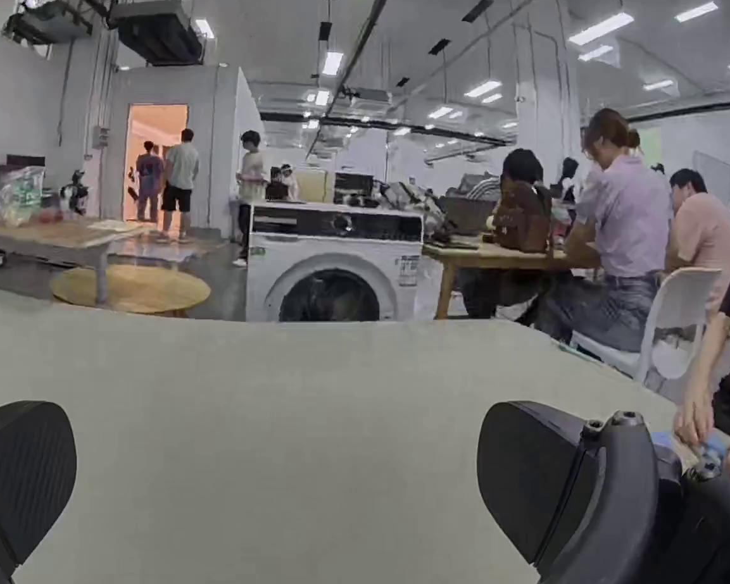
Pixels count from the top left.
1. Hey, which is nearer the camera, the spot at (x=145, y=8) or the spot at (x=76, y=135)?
spot at (x=145, y=8)
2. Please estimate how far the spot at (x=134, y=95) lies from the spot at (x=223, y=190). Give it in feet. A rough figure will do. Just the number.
8
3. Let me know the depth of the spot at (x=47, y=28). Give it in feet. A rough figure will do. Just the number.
9
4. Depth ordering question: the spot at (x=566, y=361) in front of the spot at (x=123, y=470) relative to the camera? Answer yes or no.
no
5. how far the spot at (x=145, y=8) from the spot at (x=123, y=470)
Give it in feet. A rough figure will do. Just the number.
18
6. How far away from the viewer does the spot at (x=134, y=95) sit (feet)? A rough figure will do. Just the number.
15
